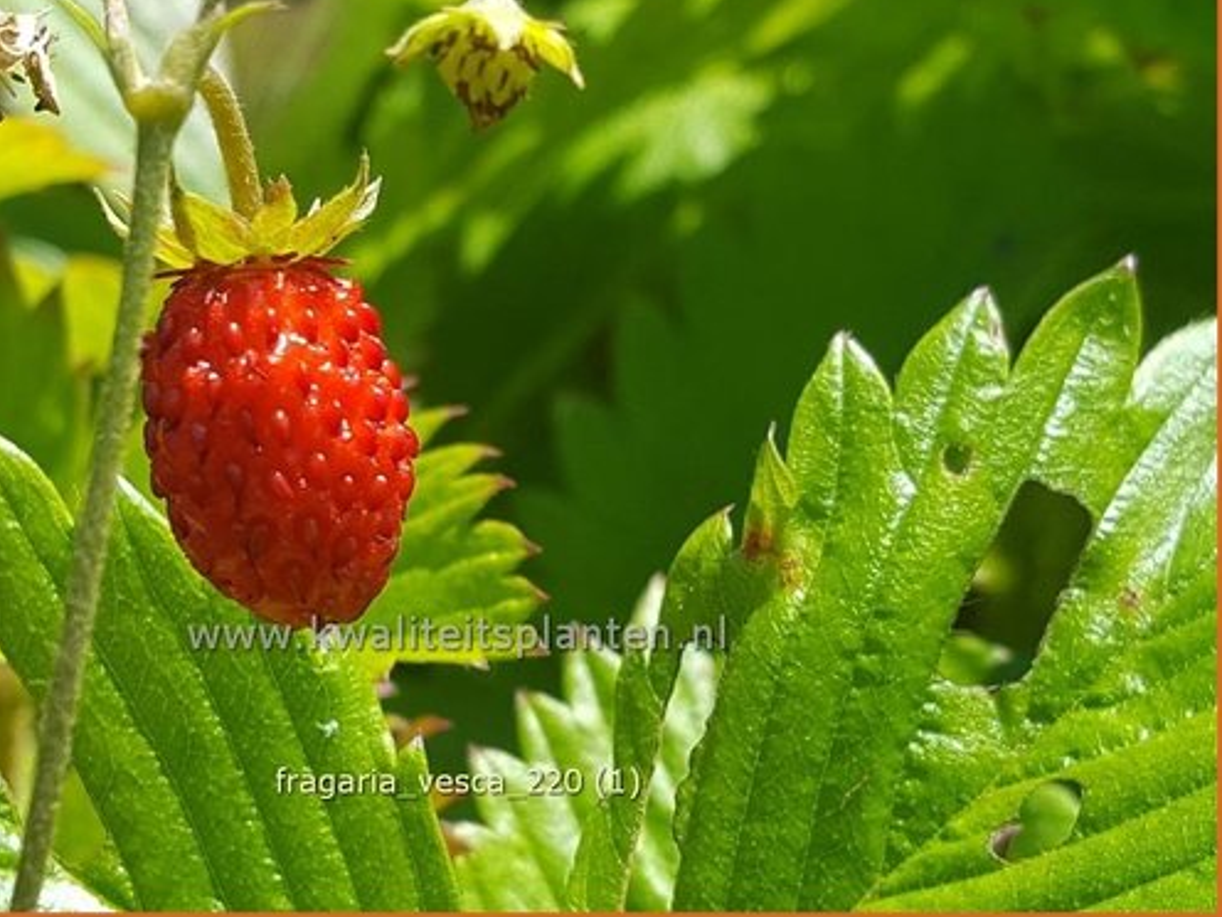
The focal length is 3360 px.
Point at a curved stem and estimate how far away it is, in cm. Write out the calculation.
Position in the image: (94, 516)
Edge pixels: (28, 908), (161, 131)
Size in the image = sqrt((161 - 28)^2 + (908 - 131)^2) = 788 px
Actual size: about 3.1 cm
Depth = focal length * actual size / size in the image = 3360 * 3.1 / 788 = 13.2 cm
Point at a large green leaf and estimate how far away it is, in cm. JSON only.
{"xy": [173, 698], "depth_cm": 16.6}
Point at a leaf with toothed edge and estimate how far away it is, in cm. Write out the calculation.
Position in the image: (895, 587)
Edge pixels: (836, 908), (1132, 272)
Size in the image = sqrt((1132 - 836)^2 + (908 - 272)^2) = 702 px
Actual size: about 3.5 cm
Depth = focal length * actual size / size in the image = 3360 * 3.5 / 702 = 16.8 cm
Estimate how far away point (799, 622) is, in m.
0.167
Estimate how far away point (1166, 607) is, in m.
0.173
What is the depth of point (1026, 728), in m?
0.172
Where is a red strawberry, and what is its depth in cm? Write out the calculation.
Position in the image: (279, 437)
Edge pixels: (240, 264), (321, 622)
Size in the image = sqrt((321 - 240)^2 + (622 - 264)^2) = 367 px
Actual size: about 1.6 cm
Depth = focal length * actual size / size in the image = 3360 * 1.6 / 367 = 14.6 cm
